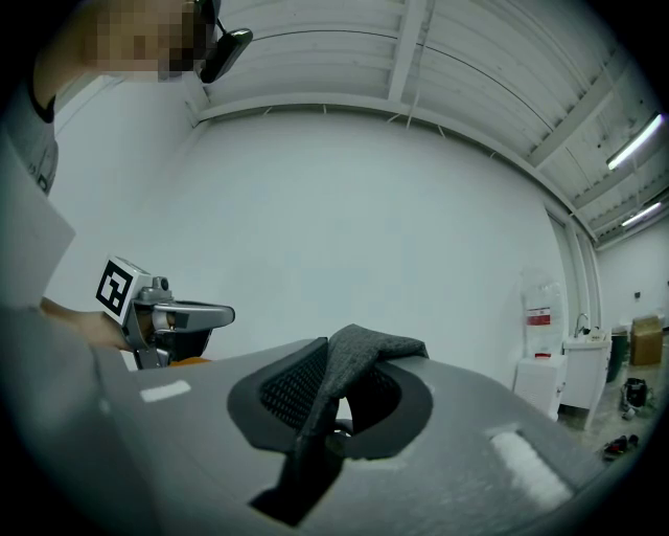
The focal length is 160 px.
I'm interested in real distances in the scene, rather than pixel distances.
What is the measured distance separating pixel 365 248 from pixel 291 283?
375mm

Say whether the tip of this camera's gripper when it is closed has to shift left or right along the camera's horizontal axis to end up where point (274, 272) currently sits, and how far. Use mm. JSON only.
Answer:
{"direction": "left", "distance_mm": 267}

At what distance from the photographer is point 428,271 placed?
0.70 metres

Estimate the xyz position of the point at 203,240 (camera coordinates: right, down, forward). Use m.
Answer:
(-0.749, -0.140, 0.750)

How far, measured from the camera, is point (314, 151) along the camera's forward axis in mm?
932

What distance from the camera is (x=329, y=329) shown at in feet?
2.06

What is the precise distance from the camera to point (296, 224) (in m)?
0.77

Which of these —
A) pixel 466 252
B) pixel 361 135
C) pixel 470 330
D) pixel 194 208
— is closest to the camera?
pixel 470 330

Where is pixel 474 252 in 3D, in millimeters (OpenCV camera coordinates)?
(796, -67, 725)

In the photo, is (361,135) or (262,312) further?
(361,135)

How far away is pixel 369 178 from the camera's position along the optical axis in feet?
2.81

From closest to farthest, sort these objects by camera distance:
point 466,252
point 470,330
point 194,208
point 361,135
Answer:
point 470,330 < point 466,252 < point 194,208 < point 361,135

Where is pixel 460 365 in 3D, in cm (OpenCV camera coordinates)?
(60.9, 48.8, 56.4)

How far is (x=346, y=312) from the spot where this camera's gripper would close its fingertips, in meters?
0.56

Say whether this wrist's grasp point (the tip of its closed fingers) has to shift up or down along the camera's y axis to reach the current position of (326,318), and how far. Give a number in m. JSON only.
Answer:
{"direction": "down", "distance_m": 0.174}

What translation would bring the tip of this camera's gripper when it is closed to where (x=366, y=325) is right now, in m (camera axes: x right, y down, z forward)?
(0.143, 0.201, 0.527)

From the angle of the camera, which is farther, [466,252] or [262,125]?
[262,125]

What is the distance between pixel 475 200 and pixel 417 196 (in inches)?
19.06

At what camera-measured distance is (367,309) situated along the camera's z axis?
25.67 inches

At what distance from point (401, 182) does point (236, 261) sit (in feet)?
3.36

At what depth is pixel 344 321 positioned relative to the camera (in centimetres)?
63.6

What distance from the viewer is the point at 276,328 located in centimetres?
62.8

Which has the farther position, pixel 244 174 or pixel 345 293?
pixel 244 174

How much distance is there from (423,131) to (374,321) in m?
1.60

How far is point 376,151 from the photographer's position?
933 millimetres

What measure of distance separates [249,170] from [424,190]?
1141 mm

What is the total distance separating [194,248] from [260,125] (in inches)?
47.97
